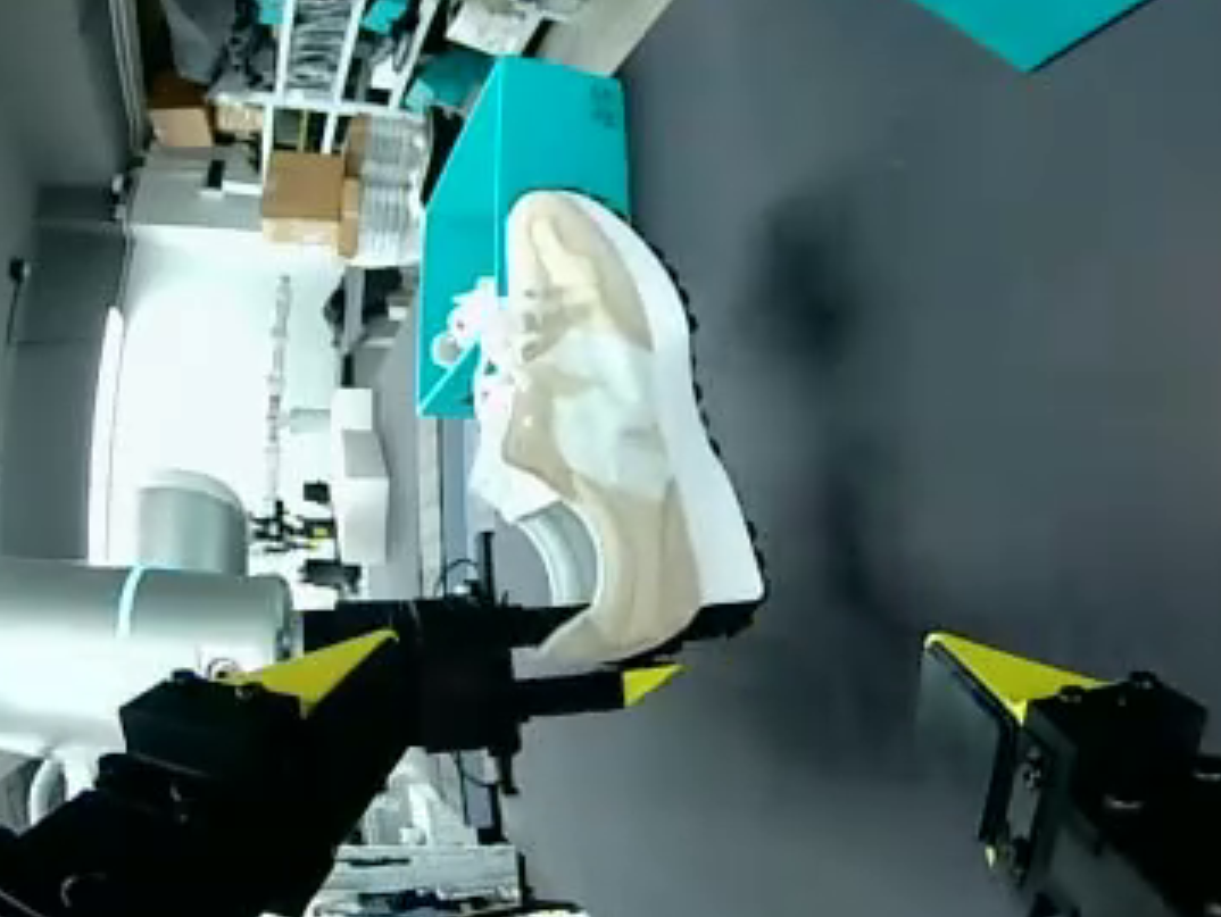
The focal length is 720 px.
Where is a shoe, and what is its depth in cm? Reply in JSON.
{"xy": [584, 390], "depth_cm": 37.0}
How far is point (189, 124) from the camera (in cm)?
390.6
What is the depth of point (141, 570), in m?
0.257
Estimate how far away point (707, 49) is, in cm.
58.5
